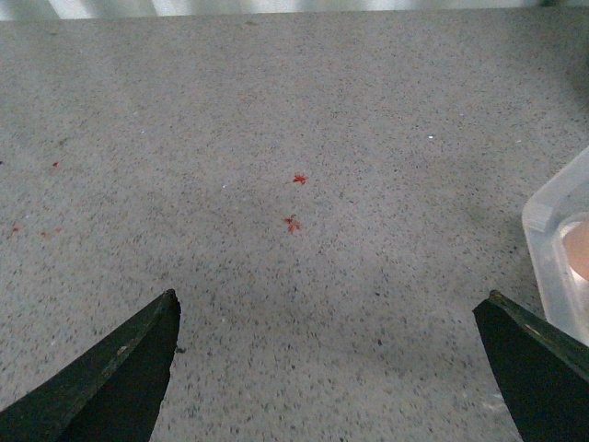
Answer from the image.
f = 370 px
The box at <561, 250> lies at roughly 22.0 cm from the camera.
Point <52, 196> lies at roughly 34.0 cm from the camera.
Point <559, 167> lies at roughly 30.4 cm from the camera.
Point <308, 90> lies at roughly 39.5 cm from the camera.
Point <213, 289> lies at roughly 26.9 cm from the camera.
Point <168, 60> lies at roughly 45.8 cm from the camera.
